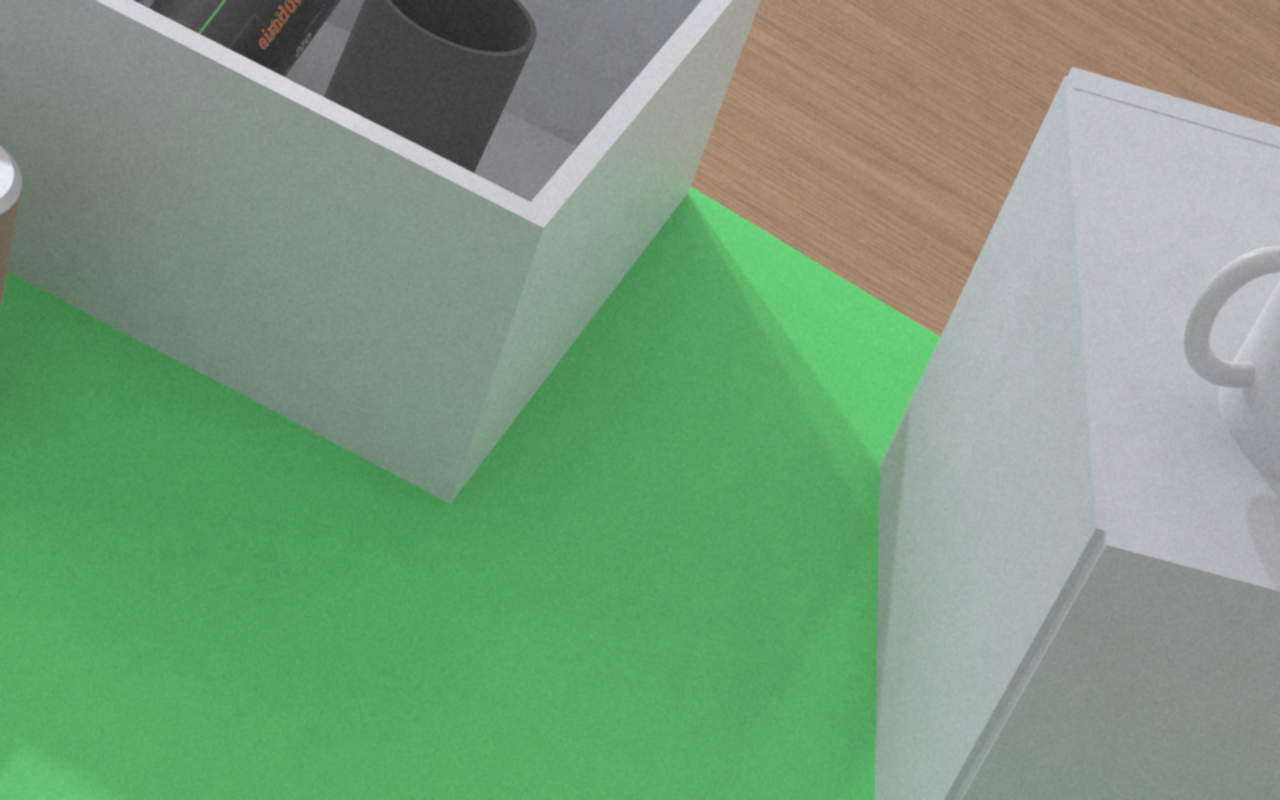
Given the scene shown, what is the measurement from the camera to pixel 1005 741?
108.6cm

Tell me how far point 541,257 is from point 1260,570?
350 mm

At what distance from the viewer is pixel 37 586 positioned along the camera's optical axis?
1186 millimetres

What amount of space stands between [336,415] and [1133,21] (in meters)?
2.295

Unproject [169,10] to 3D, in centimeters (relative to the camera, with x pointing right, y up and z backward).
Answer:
(-22.9, 19.0, -135.9)

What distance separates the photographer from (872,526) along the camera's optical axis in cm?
136.4

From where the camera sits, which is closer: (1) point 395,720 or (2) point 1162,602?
(2) point 1162,602

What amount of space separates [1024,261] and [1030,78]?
81.43 inches

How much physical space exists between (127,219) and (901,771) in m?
0.429

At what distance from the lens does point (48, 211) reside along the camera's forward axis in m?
1.290

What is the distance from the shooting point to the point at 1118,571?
1.022m

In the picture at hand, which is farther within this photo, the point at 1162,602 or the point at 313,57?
the point at 313,57

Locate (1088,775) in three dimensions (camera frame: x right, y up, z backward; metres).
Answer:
(0.176, -0.148, -1.095)

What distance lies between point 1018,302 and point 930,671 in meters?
0.165

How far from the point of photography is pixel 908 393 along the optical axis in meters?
1.447

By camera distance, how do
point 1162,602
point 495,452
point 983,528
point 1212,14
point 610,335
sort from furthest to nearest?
point 1212,14
point 610,335
point 495,452
point 983,528
point 1162,602

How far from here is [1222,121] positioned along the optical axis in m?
1.249

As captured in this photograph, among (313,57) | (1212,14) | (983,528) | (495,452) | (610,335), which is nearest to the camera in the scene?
(983,528)

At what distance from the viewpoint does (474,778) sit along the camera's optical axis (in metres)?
1.177

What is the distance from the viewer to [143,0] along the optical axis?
1.501 metres

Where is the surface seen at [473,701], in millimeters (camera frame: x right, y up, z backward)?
(-72, -131, -1208)

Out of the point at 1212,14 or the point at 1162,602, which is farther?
the point at 1212,14

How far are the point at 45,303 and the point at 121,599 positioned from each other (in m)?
0.186
